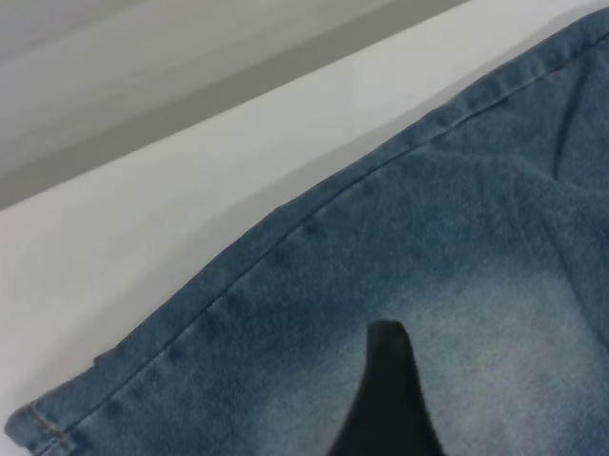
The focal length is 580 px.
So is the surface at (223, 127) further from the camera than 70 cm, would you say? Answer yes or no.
No.
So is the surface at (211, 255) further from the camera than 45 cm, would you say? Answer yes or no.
No.
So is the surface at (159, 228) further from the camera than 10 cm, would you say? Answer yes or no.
Yes.
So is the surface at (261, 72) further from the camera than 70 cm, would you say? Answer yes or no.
No.
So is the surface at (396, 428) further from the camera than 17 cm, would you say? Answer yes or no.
No.
